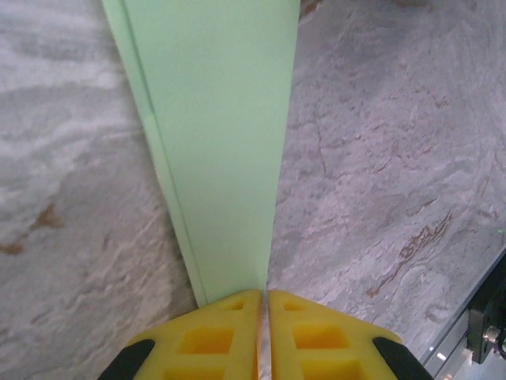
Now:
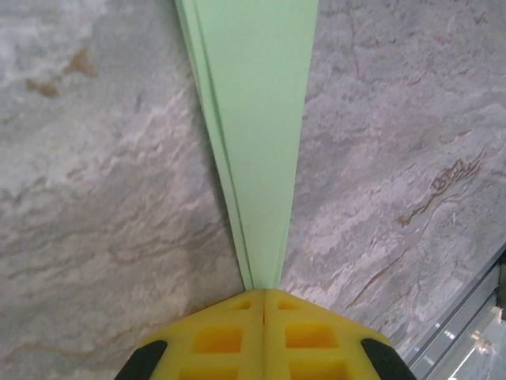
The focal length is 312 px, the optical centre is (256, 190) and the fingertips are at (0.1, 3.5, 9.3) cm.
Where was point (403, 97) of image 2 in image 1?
[370, 184]
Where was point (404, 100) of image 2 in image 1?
[370, 186]
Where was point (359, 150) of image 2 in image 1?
[327, 239]
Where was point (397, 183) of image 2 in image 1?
[365, 260]
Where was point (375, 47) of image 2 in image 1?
[342, 146]
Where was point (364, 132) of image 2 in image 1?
[332, 222]
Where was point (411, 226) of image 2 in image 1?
[380, 295]
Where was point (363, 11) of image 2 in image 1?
[329, 117]
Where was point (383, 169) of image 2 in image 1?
[351, 251]
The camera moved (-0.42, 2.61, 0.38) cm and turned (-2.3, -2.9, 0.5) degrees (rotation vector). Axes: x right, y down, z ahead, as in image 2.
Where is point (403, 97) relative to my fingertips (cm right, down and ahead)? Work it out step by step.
Match in image 1: (370, 184)
Lens distortion: small
Corrected for the turn = (370, 184) rotated by (2.3, 2.9, -0.5) degrees = (388, 170)
Parallax in y = 170 − 97 = 73 px
Pixels from centre = 170 − 190 = -20 px
Depth = (focal length × move down − pixels from centre × move ahead) / parallax = (312 × 2.61 − (-20) × 0.38) / 73 = (814.32 − (-7.6)) / 73 = 821.92 / 73 = 11.3 cm
Right of the camera = (x − centre x) × depth / focal length = (403 − 256) × 11.3 / 312 = 5.3 cm
Down from the camera = (y − centre y) × depth / focal length = (97 − 190) × 11.3 / 312 = -3.4 cm
From the fingertips = (right, down, depth) − fingertips = (5.3, -3.4, 11.3) − (0.1, 3.5, 9.3) = (5.2, -6.9, 2.0) cm
Between the fingers? no
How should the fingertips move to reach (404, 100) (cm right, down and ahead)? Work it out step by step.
Match in image 1: (370, 186)
Lens distortion: small
Corrected for the turn = (370, 186) rotated by (2.3, 2.9, -0.5) degrees = (388, 172)
Parallax in y = 172 − 100 = 72 px
Pixels from centre = 172 − 190 = -18 px
Depth = (focal length × move down − pixels from centre × move ahead) / parallax = (312 × 2.61 − (-18) × 0.38) / 72 = (814.32 − (-6.84)) / 72 = 821.16 / 72 = 11.4 cm
Right of the camera = (x − centre x) × depth / focal length = (404 − 256) × 11.4 / 312 = 5.4 cm
Down from the camera = (y − centre y) × depth / focal length = (100 − 190) × 11.4 / 312 = -3.3 cm
From the fingertips = (right, down, depth) − fingertips = (5.4, -3.3, 11.4) − (0.1, 3.5, 9.3) = (5.3, -6.8, 2.1) cm
Between the fingers? no
